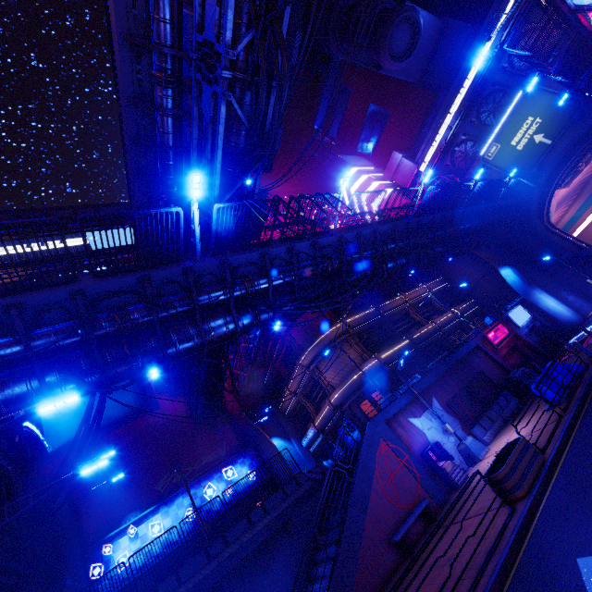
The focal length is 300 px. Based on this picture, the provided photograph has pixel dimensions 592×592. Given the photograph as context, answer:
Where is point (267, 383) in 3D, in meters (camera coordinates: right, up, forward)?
(-3.54, -10.98, 37.19)

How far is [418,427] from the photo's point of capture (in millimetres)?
16625

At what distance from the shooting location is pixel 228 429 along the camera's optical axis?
2692 centimetres

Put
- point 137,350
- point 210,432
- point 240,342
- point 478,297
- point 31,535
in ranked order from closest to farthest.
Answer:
point 137,350, point 31,535, point 210,432, point 240,342, point 478,297

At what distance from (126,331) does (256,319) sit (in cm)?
489

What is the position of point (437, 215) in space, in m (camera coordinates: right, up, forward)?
(10.64, 6.07, 22.19)

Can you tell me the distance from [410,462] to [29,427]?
28442 millimetres

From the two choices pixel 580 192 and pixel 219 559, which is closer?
pixel 219 559

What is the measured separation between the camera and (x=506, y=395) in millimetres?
19359

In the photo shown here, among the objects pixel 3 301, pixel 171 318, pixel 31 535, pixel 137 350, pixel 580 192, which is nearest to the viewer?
pixel 3 301

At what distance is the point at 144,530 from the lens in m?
20.1

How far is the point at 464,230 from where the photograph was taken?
25078mm

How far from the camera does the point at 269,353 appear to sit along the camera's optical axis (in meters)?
31.1

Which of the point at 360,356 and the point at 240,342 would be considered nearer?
the point at 360,356

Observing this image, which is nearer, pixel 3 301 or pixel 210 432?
pixel 3 301

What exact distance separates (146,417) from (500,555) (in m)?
26.3

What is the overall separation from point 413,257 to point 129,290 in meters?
18.0

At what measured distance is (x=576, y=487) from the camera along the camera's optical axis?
25.2 feet

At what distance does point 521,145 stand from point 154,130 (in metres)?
35.9

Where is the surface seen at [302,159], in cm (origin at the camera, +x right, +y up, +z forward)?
(149, 2924, 6344)

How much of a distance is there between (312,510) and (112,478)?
14395mm

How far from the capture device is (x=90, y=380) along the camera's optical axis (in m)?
9.76

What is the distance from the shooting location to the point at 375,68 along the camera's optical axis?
41656mm
